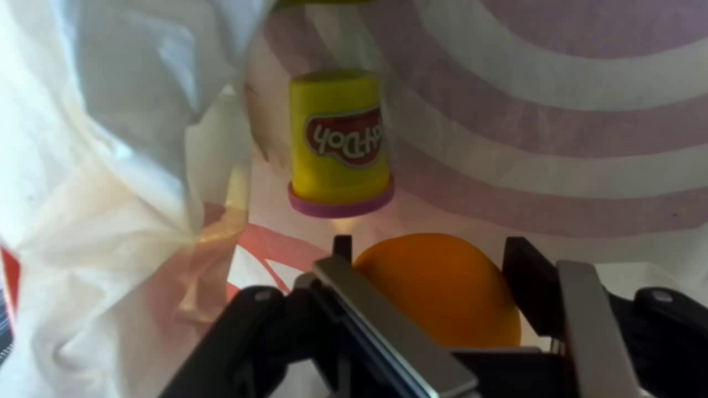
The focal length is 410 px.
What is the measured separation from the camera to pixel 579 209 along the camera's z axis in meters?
0.198

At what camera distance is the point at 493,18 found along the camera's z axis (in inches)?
6.26

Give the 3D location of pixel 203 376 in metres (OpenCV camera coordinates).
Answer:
(-0.030, 0.035, 0.080)

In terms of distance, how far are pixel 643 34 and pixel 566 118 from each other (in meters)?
0.039

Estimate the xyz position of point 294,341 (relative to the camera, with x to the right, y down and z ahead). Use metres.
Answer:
(-0.017, 0.039, 0.112)

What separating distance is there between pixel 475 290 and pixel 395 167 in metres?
0.089

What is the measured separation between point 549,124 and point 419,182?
6.7 centimetres

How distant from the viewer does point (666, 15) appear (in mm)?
144

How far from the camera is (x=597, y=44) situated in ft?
0.509

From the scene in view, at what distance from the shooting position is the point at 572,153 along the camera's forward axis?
0.182 meters

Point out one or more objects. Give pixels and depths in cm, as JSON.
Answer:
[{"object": "orange ball", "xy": [442, 293], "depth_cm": 13.7}]

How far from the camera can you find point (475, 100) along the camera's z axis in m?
0.180

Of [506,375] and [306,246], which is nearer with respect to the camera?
[506,375]

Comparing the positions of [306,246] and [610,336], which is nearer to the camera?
[610,336]

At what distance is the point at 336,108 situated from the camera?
162 millimetres

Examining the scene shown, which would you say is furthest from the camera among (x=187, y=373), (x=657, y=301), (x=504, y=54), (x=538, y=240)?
(x=538, y=240)

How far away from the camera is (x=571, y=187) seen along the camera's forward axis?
0.192 metres

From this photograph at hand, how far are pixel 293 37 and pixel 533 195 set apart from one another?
13.7 centimetres
